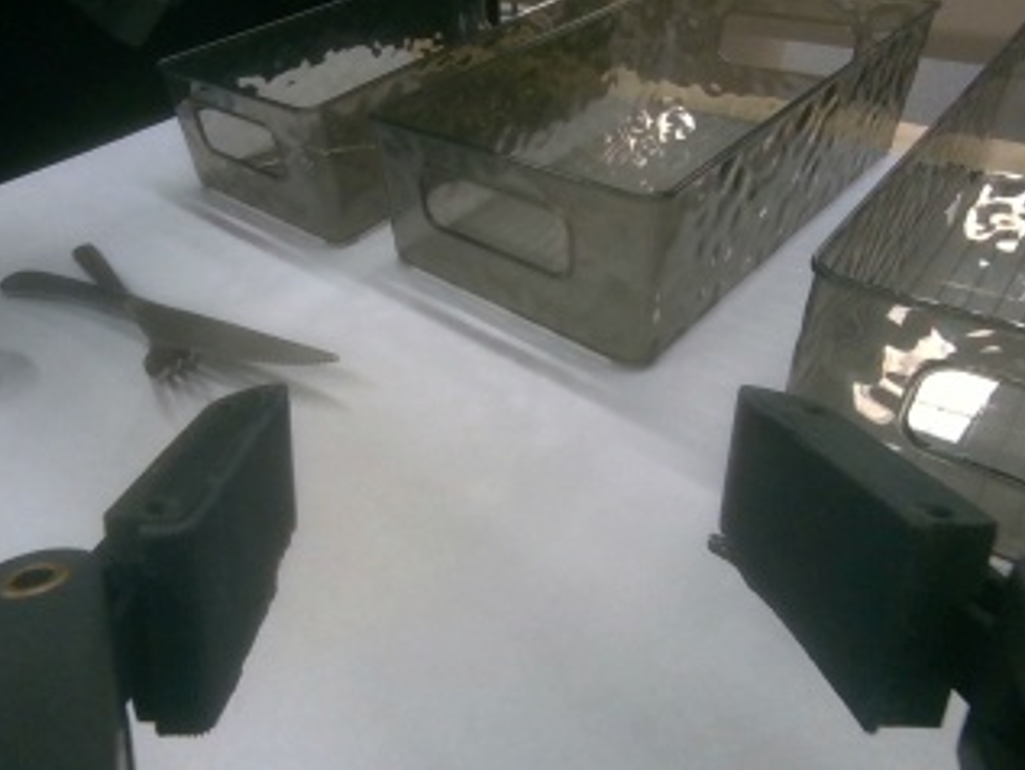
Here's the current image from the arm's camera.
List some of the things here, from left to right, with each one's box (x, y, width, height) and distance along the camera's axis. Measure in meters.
metal knife: [0, 272, 336, 94], 0.325 m
metal fork: [74, 243, 123, 139], 0.317 m

